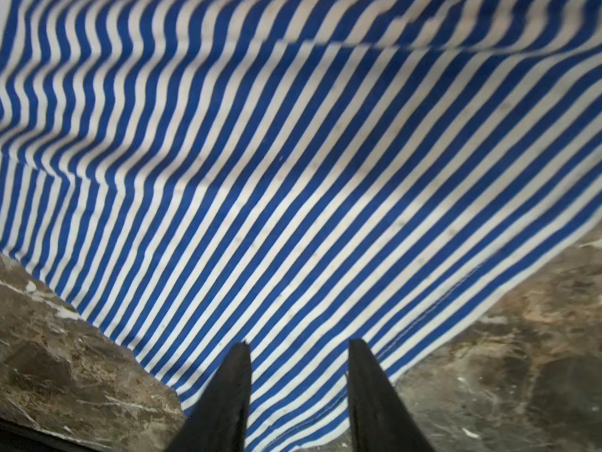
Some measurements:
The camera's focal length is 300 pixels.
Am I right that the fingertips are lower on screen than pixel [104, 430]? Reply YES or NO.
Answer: NO.
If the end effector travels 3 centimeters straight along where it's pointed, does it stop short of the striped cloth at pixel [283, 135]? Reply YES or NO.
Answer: YES.
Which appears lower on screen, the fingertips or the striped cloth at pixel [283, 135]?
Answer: The fingertips.
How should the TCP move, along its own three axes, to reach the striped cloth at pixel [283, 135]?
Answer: Left by 0.8 centimeters / up by 4.8 centimeters / forward by 6.5 centimeters.
